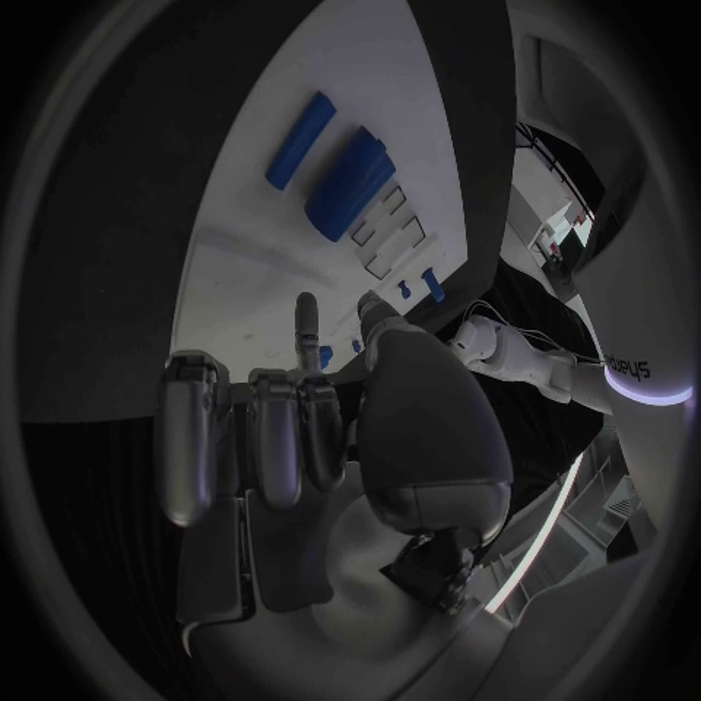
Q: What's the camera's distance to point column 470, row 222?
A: I'd say 0.237 meters.
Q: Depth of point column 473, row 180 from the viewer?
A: 0.170 meters, roughly.
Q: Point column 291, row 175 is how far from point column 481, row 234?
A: It comes to 0.338 meters.
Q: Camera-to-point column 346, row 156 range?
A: Roughly 0.096 meters.
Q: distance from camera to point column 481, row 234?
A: It's about 0.278 meters away.
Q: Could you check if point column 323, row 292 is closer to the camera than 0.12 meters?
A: No
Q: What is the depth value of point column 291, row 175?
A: About 0.096 meters from the camera.
